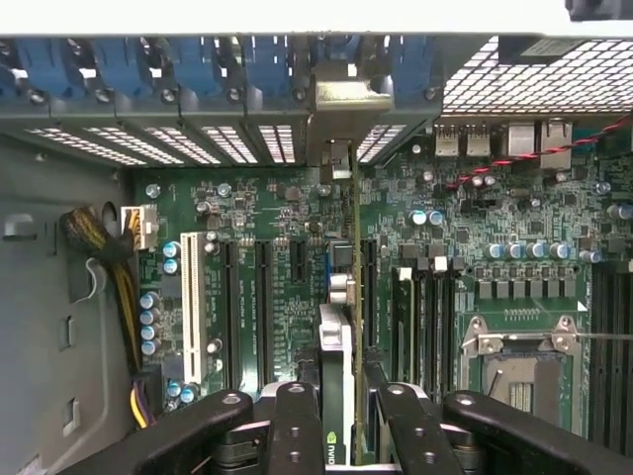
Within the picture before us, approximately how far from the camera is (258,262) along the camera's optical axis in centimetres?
22.4

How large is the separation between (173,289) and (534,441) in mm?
195

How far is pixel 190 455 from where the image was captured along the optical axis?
0.085 metres

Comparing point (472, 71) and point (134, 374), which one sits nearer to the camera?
point (472, 71)

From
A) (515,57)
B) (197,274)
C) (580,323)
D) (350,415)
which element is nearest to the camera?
(515,57)

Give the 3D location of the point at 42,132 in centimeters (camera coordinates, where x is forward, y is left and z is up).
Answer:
(13.7, 9.7, 3.9)

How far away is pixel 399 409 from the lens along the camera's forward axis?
9.6 cm

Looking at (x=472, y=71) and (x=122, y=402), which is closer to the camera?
(x=472, y=71)

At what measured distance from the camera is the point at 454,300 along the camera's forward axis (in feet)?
0.761

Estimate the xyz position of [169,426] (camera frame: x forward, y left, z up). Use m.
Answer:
(0.087, 0.033, -0.041)

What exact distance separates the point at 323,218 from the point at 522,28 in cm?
15.9

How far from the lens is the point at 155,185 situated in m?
0.228

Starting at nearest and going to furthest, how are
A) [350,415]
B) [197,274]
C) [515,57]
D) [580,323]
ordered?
[515,57], [350,415], [197,274], [580,323]

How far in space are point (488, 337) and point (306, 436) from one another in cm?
18.7

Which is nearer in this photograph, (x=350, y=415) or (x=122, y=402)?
(x=350, y=415)

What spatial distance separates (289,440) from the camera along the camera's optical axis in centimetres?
8.0

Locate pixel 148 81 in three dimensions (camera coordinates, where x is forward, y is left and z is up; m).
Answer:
(0.114, 0.049, 0.047)

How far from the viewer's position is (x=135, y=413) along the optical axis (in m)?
0.201

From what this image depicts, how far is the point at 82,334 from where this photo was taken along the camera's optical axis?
0.609 ft

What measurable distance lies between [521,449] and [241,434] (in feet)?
0.209

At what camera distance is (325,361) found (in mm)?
132

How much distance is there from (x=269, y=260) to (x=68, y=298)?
102 millimetres

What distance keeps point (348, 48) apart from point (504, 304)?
7.42 inches
